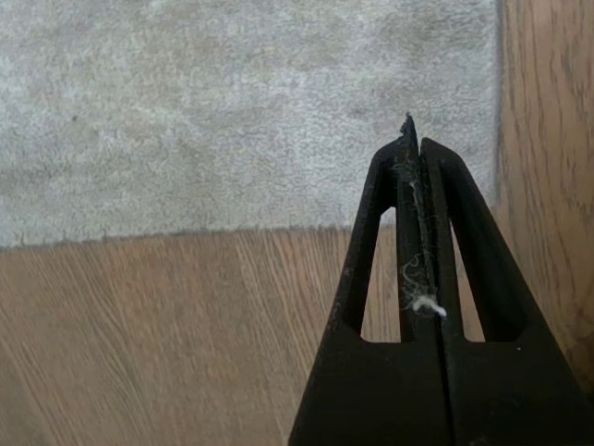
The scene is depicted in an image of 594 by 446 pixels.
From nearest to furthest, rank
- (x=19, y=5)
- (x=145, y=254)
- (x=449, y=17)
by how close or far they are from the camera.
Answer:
(x=449, y=17)
(x=19, y=5)
(x=145, y=254)

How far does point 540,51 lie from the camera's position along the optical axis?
1.385 feet

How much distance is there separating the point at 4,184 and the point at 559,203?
0.464 metres

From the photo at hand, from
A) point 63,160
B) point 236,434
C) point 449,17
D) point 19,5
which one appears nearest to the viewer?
point 449,17

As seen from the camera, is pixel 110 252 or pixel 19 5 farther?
pixel 110 252

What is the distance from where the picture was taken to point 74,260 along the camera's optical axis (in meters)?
0.562

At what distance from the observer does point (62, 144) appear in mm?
502

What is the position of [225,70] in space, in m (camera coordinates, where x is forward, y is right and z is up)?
(0.452, -0.052, 0.115)

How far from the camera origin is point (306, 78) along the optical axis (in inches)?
17.36

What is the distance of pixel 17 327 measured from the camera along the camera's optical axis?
611 mm

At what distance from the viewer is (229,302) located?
1.839 feet

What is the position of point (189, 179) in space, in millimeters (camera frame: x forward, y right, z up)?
(496, -85, 37)

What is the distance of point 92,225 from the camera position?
53.3 cm

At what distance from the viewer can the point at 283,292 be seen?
0.549 meters

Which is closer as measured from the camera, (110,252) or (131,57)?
(131,57)

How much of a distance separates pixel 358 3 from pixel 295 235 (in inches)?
7.96

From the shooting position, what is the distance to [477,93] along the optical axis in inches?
16.81

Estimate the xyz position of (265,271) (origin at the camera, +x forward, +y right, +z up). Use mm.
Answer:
(540, -26, -42)

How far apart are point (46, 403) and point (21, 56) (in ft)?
1.182

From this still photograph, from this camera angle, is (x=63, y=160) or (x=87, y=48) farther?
(x=63, y=160)

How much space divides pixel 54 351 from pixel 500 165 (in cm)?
45.7

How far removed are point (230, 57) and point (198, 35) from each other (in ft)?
0.091

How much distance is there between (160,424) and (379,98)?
0.411 m
